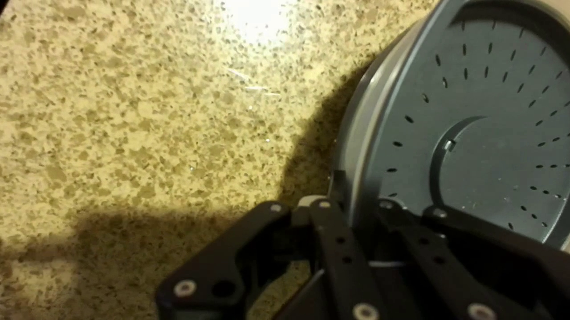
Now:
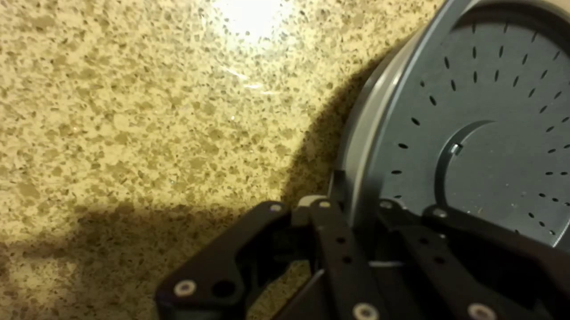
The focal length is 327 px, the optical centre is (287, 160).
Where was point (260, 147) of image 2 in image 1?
[276, 136]
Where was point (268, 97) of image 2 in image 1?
[284, 87]
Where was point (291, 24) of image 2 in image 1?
[308, 18]
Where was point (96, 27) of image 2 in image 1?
[124, 18]
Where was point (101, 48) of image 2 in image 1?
[128, 38]
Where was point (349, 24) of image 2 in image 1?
[363, 19]
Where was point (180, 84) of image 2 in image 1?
[201, 74]
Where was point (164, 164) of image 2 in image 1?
[184, 150]
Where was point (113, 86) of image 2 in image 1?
[138, 74]
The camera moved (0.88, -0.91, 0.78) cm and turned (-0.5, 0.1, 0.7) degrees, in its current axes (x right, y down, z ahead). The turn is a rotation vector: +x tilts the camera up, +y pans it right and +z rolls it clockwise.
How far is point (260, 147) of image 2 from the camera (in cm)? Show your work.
Match in image 1: (276, 136)
Lens distortion: small
Corrected for the turn = (276, 136) rotated by (0.5, -0.1, -0.7) degrees = (275, 133)
Parallax in x = 275 - 260 = 15 px
Pixels from centre = 275 - 287 = -12 px
Depth = (focal length * move right - pixels from centre * move ahead) / parallax = (327 * 0.88 - (-12) * 0.78) / 15 = (287.76 - (-9.36)) / 15 = 297.12 / 15 = 19.8 cm
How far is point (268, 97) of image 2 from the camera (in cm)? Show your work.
Match in image 1: (284, 87)
Lens distortion: small
Corrected for the turn = (284, 87) rotated by (0.5, -0.1, -0.7) degrees = (283, 84)
Parallax in x = 283 - 268 = 15 px
Pixels from centre = 283 - 287 = -4 px
Depth = (focal length * move right - pixels from centre * move ahead) / parallax = (327 * 0.88 - (-4) * 0.78) / 15 = (287.76 - (-3.12)) / 15 = 290.88 / 15 = 19.4 cm
